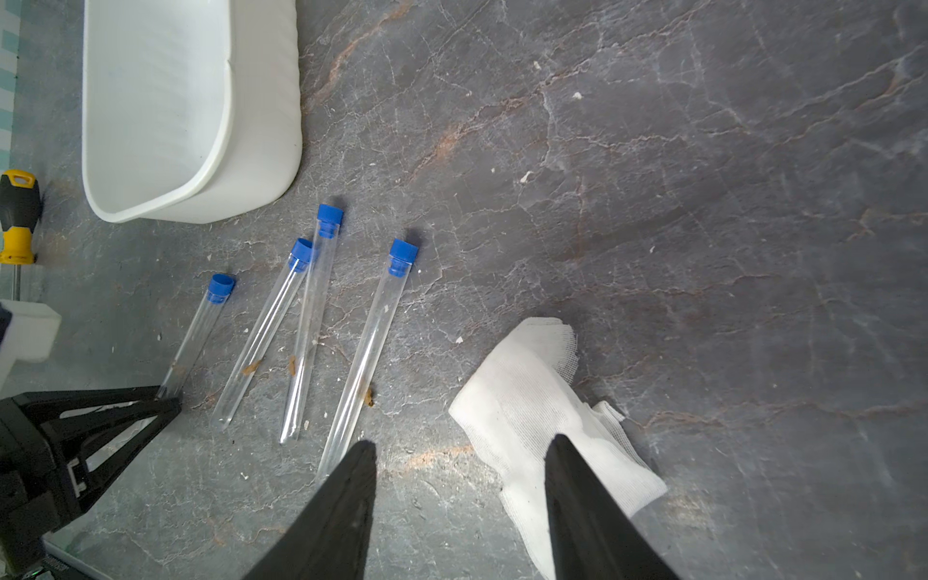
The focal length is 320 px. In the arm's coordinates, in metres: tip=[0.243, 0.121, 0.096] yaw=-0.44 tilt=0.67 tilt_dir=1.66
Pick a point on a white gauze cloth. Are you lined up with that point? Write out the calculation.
White gauze cloth: at (522, 382)
Going straight down, the gripper lands at: (508, 410)
Offset right in the image ≈ 0.007 m
Offset up in the image ≈ 0.013 m
Image right, in the arm's axes = (cos(yaw), sin(yaw)) = (cos(-0.44), sin(-0.44)) = (0.905, -0.426)
Image up, in the arm's axes = (-sin(yaw), cos(yaw)) = (0.426, 0.905)
Move = offset right × image right + offset up × image up = 0.007 × (0.905, -0.426) + 0.013 × (0.426, 0.905) = (0.012, 0.009) m
New position = tip + move = (0.243, 0.121) + (0.012, 0.009) = (0.255, 0.130) m
Length of the move = √(0.012² + 0.009²) = 0.015 m
Lined up (within 0.02 m)? 0.015 < 0.02, so yes
